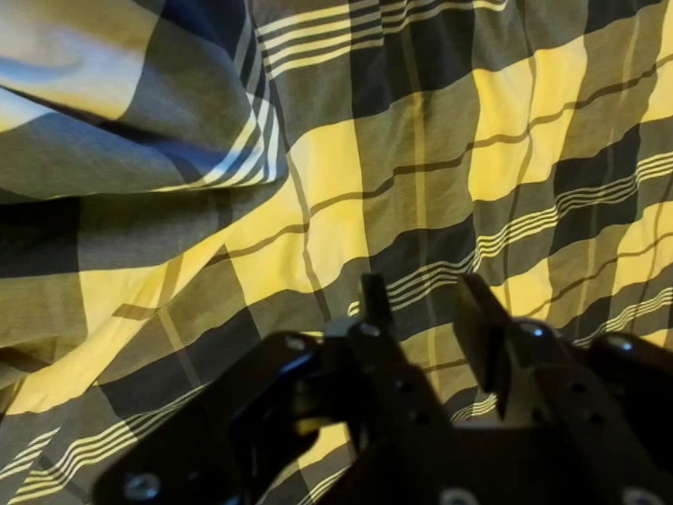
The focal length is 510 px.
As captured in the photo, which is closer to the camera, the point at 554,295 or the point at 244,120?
the point at 244,120

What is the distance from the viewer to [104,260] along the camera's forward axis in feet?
0.918

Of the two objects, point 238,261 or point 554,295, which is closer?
point 238,261

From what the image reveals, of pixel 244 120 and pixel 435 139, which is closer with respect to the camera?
pixel 244 120

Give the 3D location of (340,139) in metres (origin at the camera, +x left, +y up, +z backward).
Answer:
(-0.003, 0.100, -0.457)

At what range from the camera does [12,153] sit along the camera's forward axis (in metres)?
0.223

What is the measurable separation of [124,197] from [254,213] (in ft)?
0.557

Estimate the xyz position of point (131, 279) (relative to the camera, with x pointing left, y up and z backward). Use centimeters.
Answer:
(11.7, -1.5, -29.2)

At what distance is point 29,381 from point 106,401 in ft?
0.565

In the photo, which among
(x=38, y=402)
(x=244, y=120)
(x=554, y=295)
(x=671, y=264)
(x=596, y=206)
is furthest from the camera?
(x=671, y=264)

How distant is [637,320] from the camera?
962mm

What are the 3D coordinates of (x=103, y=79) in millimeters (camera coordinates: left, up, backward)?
(109, 81, -239)

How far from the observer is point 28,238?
0.878ft

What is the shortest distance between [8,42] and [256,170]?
0.127m

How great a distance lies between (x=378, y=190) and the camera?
51.1 centimetres

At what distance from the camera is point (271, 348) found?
11.6 centimetres

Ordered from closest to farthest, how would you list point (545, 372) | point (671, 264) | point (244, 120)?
point (545, 372)
point (244, 120)
point (671, 264)

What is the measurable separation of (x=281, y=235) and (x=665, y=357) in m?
0.384

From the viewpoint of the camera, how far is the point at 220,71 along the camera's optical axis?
26.9cm

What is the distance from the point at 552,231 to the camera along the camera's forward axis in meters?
0.693

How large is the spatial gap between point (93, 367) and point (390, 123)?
0.318 m

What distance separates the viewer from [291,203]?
0.460m

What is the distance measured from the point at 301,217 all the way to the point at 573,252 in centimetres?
45.8
